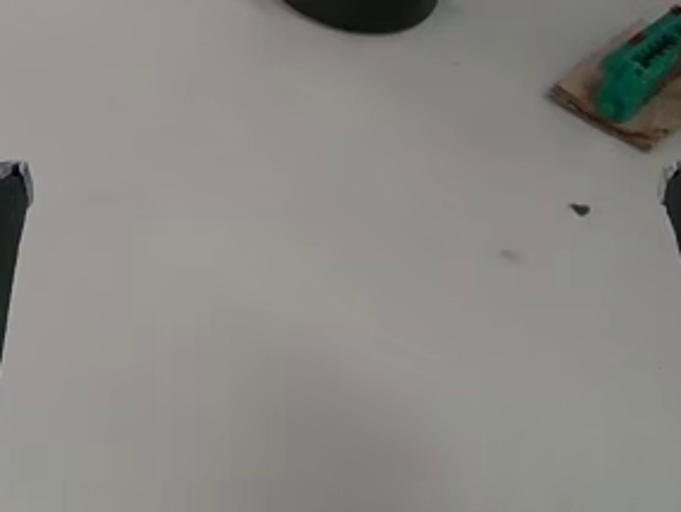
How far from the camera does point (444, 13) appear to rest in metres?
0.237

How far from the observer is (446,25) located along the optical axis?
23.4 cm

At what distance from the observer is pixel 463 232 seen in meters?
0.187

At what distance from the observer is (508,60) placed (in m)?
0.229

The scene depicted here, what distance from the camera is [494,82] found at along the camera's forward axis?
22.2cm

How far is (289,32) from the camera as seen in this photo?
0.217m

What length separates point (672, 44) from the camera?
0.220 metres
